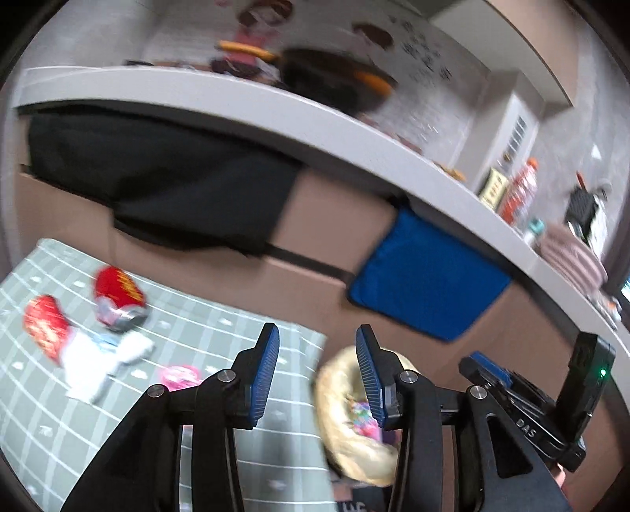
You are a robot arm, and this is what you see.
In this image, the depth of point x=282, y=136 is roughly 28 centimetres.
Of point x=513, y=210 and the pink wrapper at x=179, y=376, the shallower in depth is the pink wrapper at x=179, y=376.
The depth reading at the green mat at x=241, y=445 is 22 centimetres.
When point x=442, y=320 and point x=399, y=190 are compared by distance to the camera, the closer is point x=399, y=190.
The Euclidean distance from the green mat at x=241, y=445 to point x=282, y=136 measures 39 centimetres.
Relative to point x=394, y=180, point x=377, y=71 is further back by 7 centimetres.
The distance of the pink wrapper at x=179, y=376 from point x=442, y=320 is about 50 centimetres.
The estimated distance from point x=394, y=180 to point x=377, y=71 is 29 centimetres.
